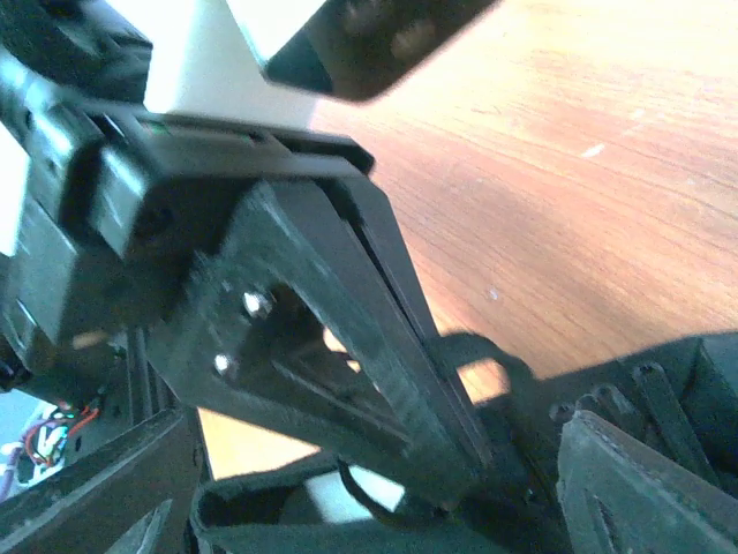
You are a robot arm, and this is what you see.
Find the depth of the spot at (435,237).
approx. 31.6 cm

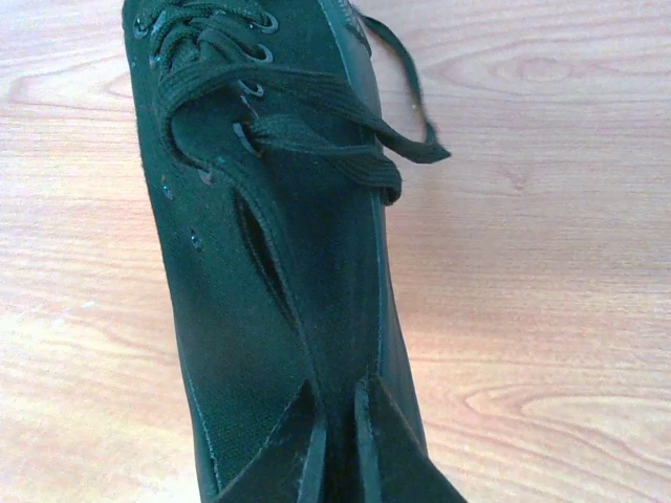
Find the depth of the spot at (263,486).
approx. 5.1 cm

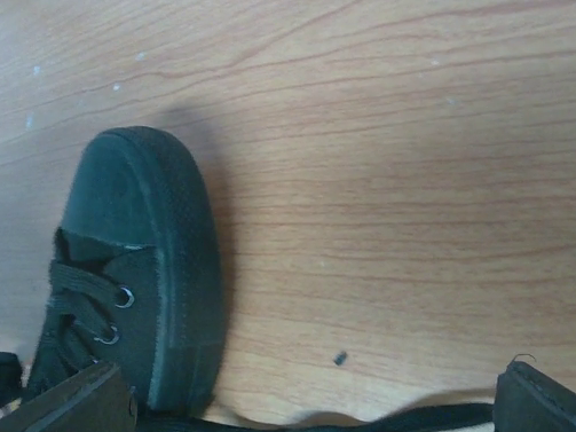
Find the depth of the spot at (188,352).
approx. 17.9 cm

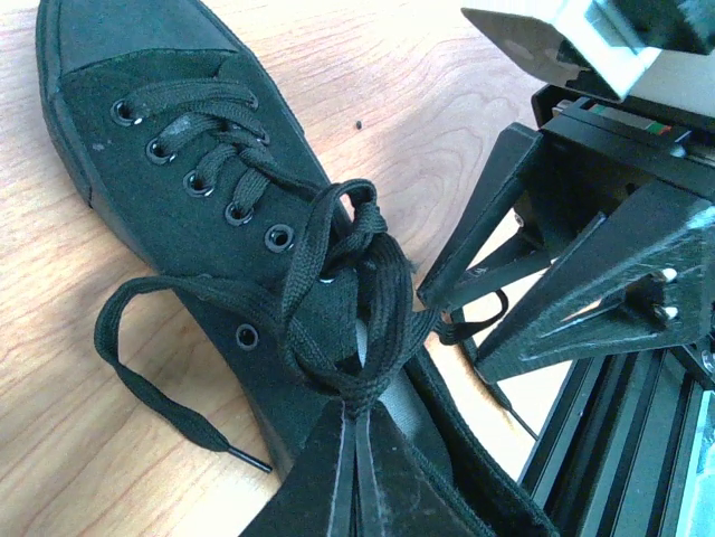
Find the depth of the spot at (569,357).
approx. 15.3 cm

